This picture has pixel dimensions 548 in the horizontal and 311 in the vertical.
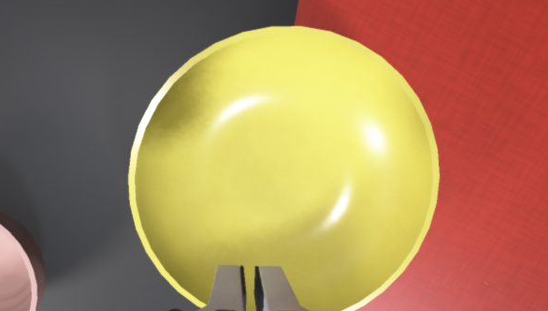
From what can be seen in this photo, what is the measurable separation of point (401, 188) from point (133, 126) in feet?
0.515

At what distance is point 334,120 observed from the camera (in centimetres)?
19.7

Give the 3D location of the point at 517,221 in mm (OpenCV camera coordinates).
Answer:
(151, 43, 230)

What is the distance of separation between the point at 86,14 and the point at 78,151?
3.14 inches

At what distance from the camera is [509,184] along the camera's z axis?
0.739 feet

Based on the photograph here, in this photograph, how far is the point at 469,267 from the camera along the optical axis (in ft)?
0.756

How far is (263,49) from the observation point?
0.542 feet

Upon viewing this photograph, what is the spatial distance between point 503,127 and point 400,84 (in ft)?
0.319

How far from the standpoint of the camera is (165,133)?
17.0 centimetres

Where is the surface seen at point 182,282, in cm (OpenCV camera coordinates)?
(-4.9, 6.8, 16.7)

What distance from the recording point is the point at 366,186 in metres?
0.201

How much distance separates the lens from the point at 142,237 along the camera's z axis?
6.18 inches

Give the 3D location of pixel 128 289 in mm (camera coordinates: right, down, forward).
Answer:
(-96, 89, 203)

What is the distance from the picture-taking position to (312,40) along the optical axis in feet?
0.522

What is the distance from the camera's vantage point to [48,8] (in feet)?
0.572

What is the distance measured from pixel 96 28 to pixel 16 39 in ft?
0.154
